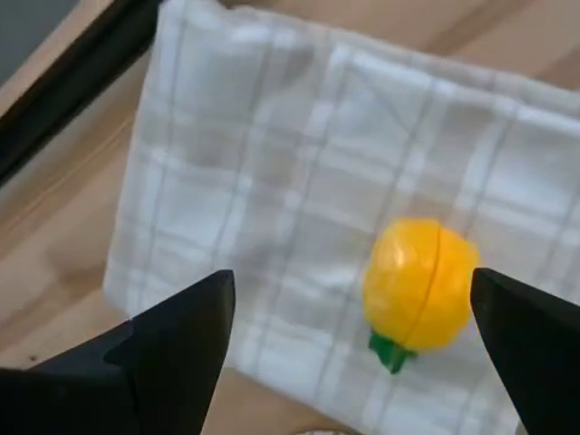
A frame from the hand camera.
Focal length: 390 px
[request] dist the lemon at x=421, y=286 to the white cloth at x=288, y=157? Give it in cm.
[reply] 9.0
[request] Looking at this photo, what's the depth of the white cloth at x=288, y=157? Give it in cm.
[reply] 19.4
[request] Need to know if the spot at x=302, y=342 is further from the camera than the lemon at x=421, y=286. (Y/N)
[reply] Y.
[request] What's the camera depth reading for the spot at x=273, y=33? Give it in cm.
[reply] 17.8
